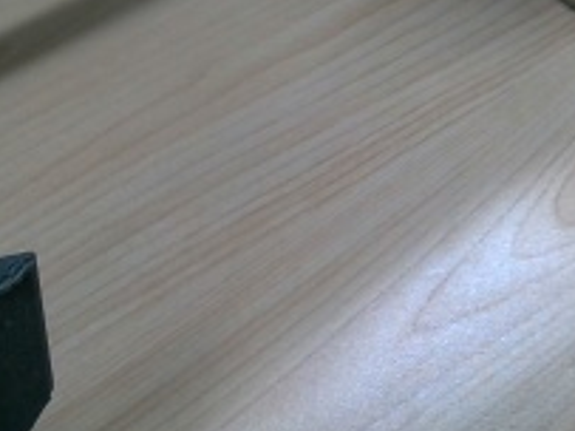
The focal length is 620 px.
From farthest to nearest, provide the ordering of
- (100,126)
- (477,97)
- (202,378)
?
(100,126), (477,97), (202,378)

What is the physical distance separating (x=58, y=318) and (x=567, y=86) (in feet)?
0.514

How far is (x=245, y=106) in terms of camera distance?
8.05 inches

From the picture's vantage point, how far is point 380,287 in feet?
0.473

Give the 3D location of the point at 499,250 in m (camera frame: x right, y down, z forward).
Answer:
(0.050, 0.008, 0.146)

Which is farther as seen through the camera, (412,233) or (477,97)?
(477,97)

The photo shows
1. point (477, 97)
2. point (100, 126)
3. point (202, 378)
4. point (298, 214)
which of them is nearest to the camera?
point (202, 378)

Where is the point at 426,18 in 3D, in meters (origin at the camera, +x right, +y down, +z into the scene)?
(0.049, -0.070, 0.222)

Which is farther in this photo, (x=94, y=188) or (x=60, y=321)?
(x=94, y=188)

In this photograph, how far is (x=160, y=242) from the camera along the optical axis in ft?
0.549

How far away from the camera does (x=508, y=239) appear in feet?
0.483

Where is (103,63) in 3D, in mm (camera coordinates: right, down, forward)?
(-71, -59, 240)

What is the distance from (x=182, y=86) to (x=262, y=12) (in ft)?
0.166

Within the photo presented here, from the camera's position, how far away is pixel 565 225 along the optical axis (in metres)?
0.147

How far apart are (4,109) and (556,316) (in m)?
0.202

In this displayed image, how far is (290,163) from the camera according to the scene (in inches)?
7.10

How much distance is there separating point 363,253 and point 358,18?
0.368 ft

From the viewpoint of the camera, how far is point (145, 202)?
180mm

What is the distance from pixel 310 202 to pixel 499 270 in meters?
0.053

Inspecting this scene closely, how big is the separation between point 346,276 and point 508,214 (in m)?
0.043

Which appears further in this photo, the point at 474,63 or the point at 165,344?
the point at 474,63

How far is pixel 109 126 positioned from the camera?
0.210m

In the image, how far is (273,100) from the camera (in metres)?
0.203
